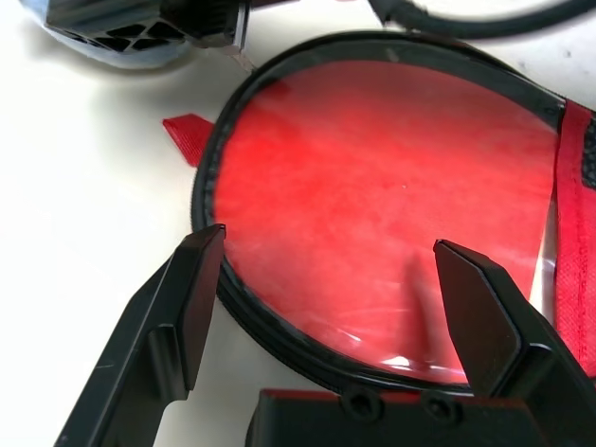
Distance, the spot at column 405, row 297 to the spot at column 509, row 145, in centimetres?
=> Just about 9.5 centimetres.
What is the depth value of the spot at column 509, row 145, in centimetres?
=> I'd estimate 18.2 centimetres.
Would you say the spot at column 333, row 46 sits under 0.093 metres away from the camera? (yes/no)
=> No.
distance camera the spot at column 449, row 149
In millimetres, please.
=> Its depth is about 182 millimetres.
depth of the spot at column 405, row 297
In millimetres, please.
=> The spot at column 405, row 297 sits about 152 millimetres away.
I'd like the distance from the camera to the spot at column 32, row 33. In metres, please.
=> The spot at column 32, row 33 sits about 0.234 metres away.
